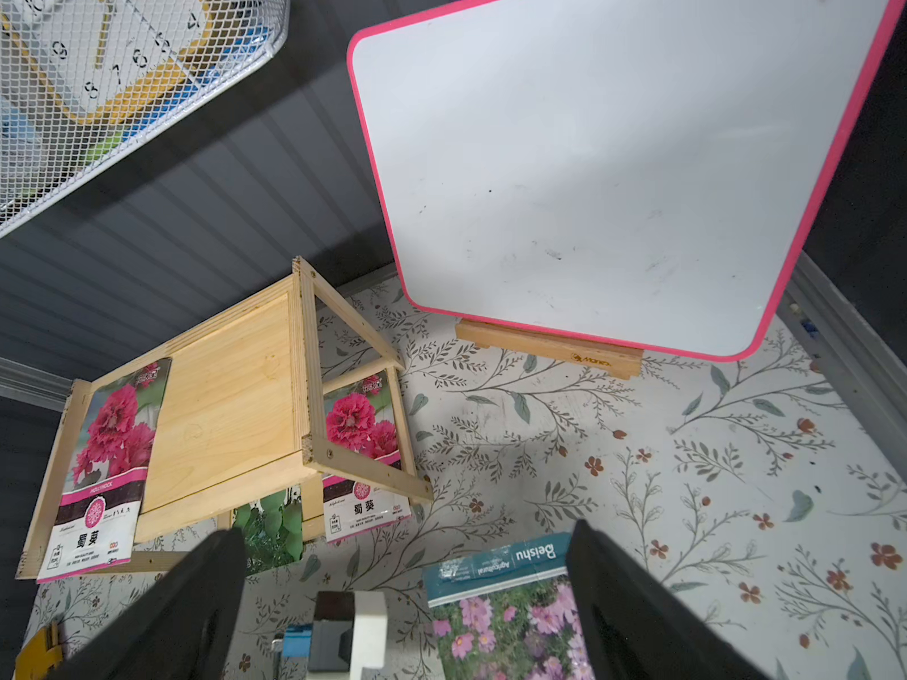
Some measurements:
How far must the end effector travel sideways and vertically to aim directly at the pink-edged whiteboard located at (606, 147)? A rough figure will do. Spell it out. Fifteen centimetres right, eight centimetres up
Ignoring left-right and up-down, how far ahead of the fingers along the gripper's pointing direction is the pink-edged whiteboard? A rough figure will do. Spell it out. Twenty-six centimetres
